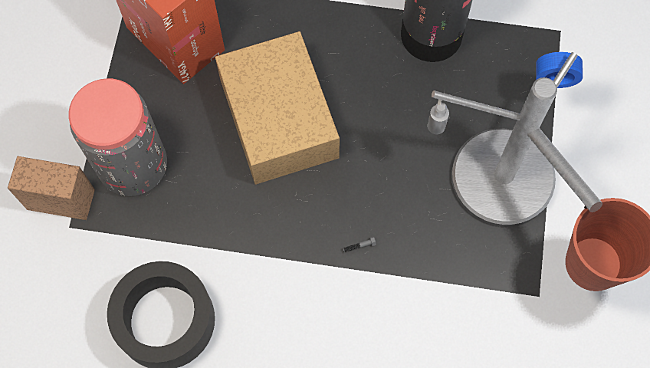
distance camera to the jar at pixel (118, 136):
100.7 cm
distance camera to the bolt at pixel (361, 244):
111.9 cm
distance camera to the plug at pixel (438, 119):
98.4 cm
distance camera to the spot at pixel (310, 143):
110.2 cm
distance camera to the spot at pixel (200, 36):
113.9 cm
distance camera to the spot at pixel (115, 124):
101.2 cm
